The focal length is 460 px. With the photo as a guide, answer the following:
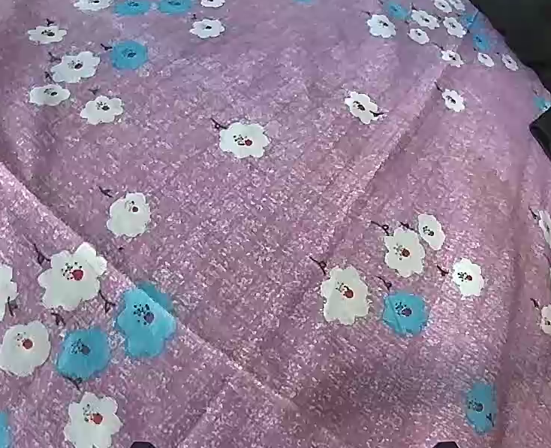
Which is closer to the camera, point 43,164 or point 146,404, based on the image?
point 146,404

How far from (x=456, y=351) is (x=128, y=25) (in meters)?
0.23

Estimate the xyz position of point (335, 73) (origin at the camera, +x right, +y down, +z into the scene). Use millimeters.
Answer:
(34, -89, 258)

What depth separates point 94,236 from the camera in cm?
16.3

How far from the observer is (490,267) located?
0.21 meters

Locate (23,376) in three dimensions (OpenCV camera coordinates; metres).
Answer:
(-0.083, 0.045, 0.127)

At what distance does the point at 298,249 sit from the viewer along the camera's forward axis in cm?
18.7

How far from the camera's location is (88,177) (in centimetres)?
17.6

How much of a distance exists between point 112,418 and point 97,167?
0.329 ft

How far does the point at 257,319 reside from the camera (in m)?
0.17

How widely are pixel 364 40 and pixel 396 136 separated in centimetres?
8.5

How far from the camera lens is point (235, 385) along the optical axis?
150 millimetres

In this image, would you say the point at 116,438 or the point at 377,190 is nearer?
the point at 116,438

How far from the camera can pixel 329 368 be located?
16.3cm

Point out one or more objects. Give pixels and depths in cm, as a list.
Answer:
- purple bedsheet (218,189): 19.1 cm

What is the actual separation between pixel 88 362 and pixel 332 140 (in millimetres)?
153

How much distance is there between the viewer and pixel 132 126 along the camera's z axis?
196 millimetres

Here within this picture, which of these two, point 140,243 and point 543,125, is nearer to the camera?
point 140,243
